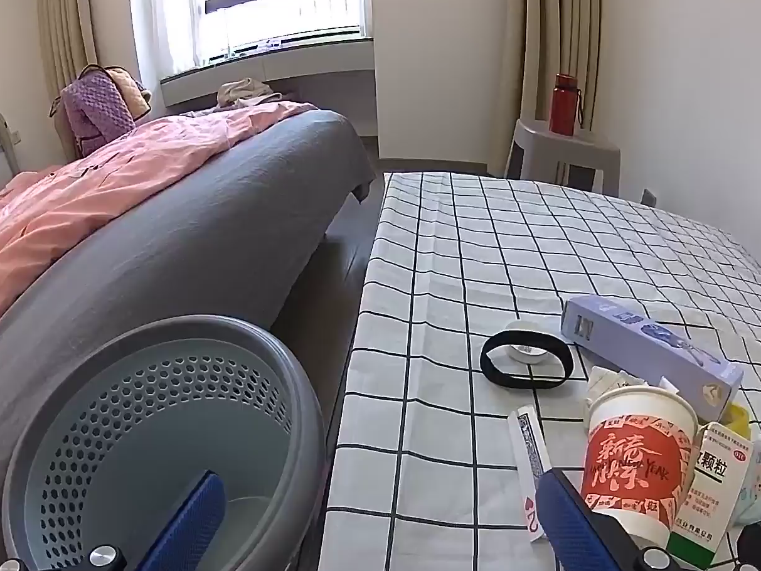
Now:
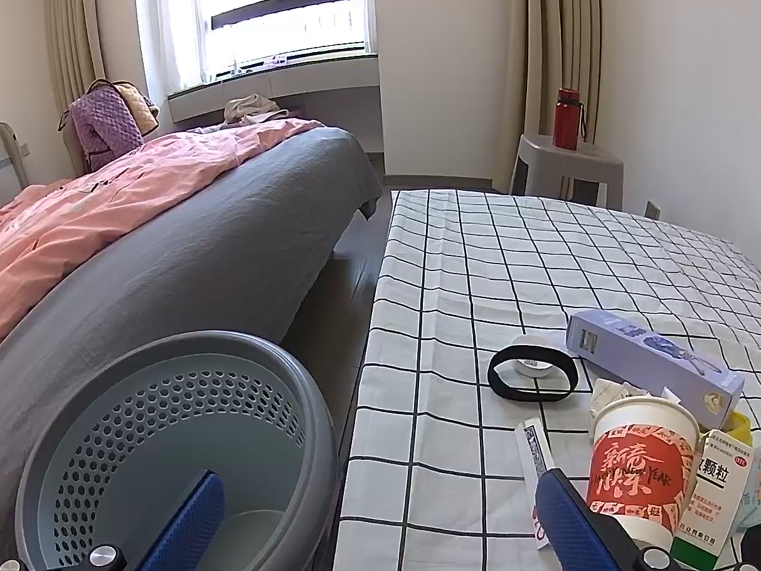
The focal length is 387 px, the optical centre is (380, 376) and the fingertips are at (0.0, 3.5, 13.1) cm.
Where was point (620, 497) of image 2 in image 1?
[617, 490]
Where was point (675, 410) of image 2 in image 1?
[674, 400]
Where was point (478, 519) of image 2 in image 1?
[470, 510]
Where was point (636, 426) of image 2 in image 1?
[633, 416]
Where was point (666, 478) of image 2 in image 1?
[664, 471]
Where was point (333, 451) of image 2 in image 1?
[320, 438]
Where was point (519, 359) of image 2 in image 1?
[512, 345]
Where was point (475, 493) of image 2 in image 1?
[466, 483]
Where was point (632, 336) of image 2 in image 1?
[629, 324]
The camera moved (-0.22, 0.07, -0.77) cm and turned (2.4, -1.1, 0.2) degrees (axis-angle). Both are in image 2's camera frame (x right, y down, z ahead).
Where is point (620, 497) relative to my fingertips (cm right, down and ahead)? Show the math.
In image 1: (617, 490)
Lens distortion: too large to triangulate
Depth by eye ≈ 15.6 cm
Right of the camera ≈ 11.8 cm
Down from the camera ≈ 5.9 cm
From the fingertips = (right, down, depth) − fingertips = (11.8, 5.9, 15.6) − (0.0, 3.5, 13.1) = (11.8, 2.4, 2.5) cm
If I closed now, would that point be between the fingertips? no
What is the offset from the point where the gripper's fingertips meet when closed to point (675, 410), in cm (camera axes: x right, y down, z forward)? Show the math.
In image 1: (674, 400)
Lens distortion: too large to triangulate
Depth by eye ≈ 16.7 cm
Right of the camera ≈ 16.3 cm
Down from the camera ≈ 1.9 cm
From the fingertips = (right, down, depth) − fingertips = (16.3, 1.9, 16.7) − (0.0, 3.5, 13.1) = (16.3, -1.6, 3.6) cm
If I closed now, would that point be between the fingertips? no
